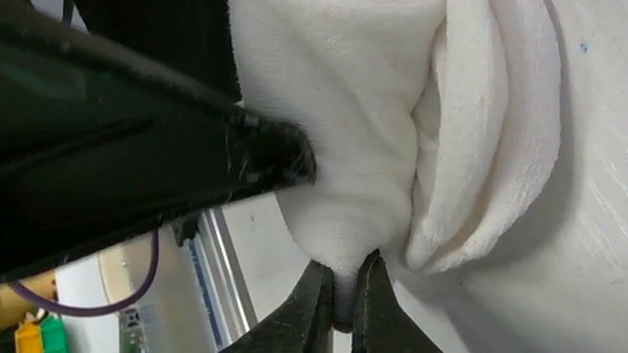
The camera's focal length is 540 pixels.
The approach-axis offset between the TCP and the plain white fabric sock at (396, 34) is 1.6 cm.
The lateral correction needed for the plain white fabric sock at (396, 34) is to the right.
